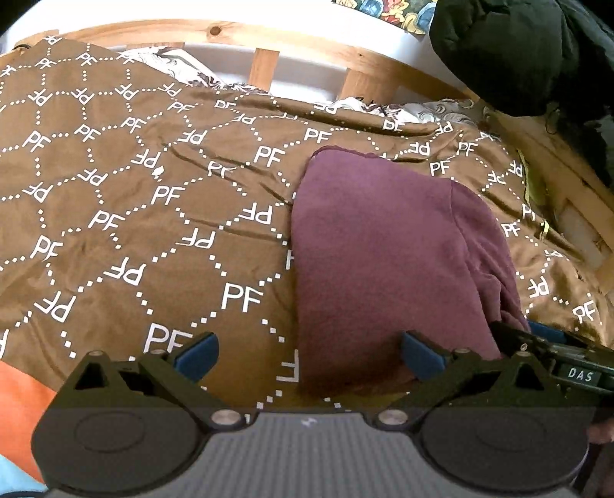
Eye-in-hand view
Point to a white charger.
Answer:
Not in the image
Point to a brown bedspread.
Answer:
[114, 199]
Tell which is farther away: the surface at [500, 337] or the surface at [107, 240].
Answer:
surface at [107, 240]
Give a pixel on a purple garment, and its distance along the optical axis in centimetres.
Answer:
[379, 249], 22.0 cm
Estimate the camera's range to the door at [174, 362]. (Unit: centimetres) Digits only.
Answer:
Not in the image
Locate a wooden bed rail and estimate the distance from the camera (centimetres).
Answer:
[268, 41], 40.1 cm
